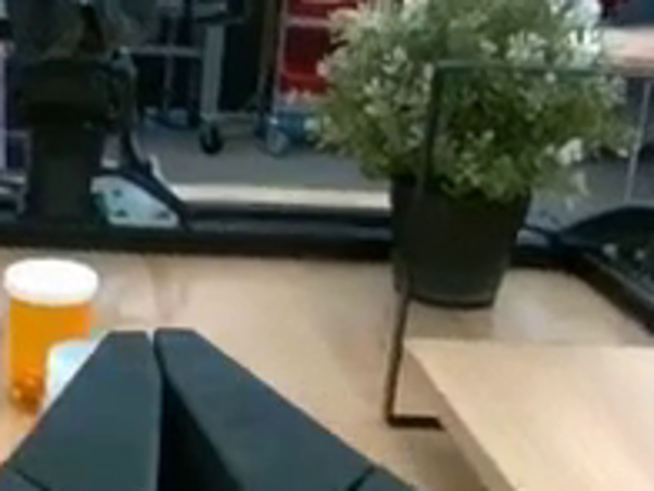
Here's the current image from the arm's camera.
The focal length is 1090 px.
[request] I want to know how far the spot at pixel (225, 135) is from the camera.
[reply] Estimated at 4.23 metres.
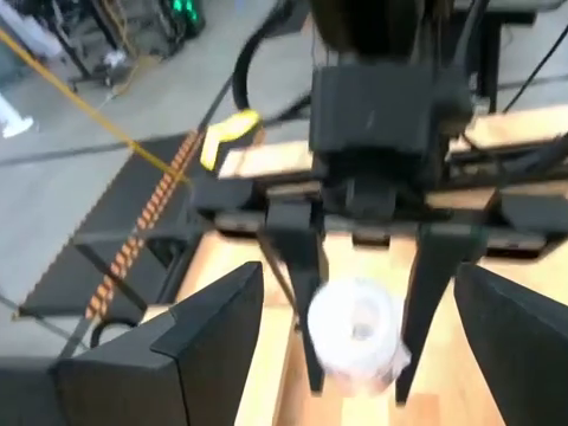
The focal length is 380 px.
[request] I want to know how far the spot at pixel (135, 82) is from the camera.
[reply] Estimated at 3.91 metres.
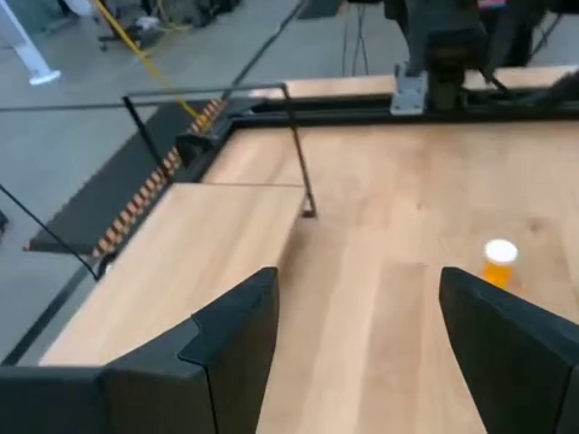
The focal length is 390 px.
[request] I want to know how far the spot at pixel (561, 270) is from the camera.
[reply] Estimated at 0.37 metres.
